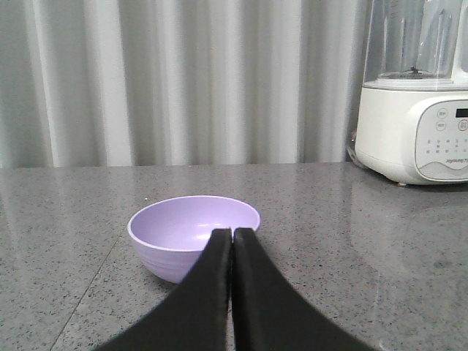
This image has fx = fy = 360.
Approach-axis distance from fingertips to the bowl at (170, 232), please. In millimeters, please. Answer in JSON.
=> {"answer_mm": 255}
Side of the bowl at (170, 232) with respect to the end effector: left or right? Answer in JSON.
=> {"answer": "left"}
